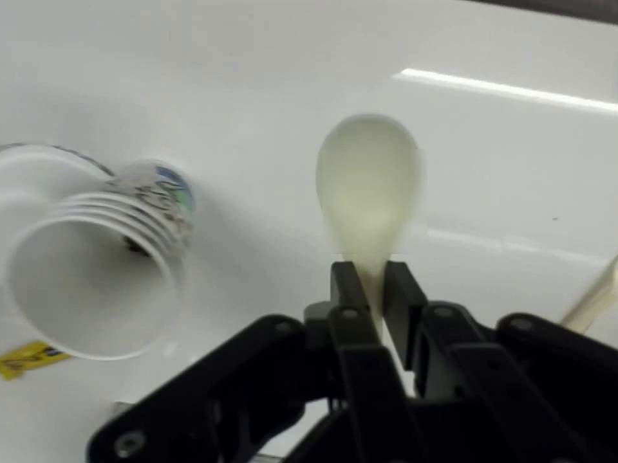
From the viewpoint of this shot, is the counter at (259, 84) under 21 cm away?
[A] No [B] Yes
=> A
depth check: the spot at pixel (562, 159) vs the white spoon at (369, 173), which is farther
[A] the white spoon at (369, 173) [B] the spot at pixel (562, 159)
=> B
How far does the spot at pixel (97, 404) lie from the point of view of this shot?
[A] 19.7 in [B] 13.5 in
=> A
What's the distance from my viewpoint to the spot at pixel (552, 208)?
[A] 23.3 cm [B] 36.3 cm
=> B
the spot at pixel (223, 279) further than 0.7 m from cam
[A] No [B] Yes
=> A
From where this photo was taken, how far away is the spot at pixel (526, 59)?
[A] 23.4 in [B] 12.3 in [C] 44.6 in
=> B
